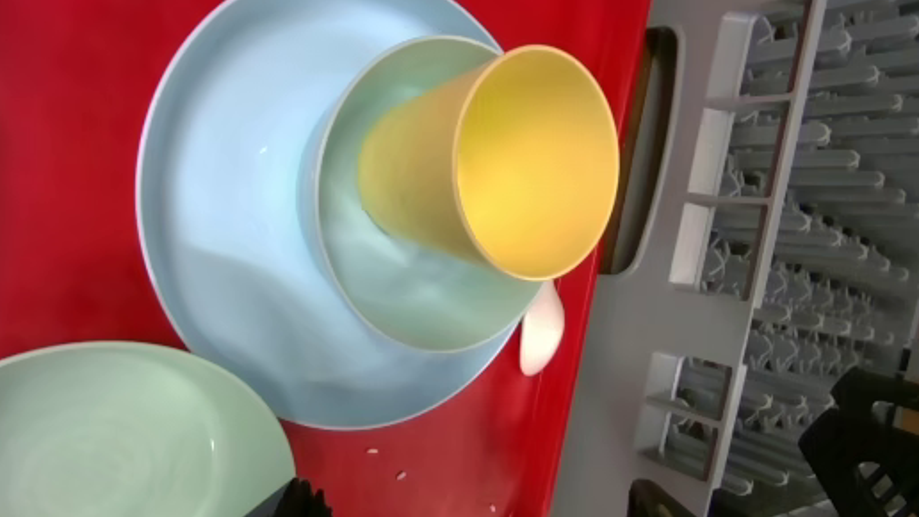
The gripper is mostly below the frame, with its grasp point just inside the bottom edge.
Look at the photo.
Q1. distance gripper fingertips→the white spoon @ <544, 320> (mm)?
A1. Around 232mm.

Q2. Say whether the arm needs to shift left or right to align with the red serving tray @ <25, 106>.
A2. Left.

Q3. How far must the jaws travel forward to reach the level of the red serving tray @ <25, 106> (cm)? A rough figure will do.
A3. Around 11cm.

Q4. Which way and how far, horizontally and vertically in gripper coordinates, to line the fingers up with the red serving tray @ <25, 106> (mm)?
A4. Left by 138mm, then up by 50mm.

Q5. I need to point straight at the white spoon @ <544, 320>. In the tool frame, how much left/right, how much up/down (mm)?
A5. Right by 38mm, then down by 77mm.

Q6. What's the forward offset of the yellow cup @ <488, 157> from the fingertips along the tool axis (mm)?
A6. Around 181mm.

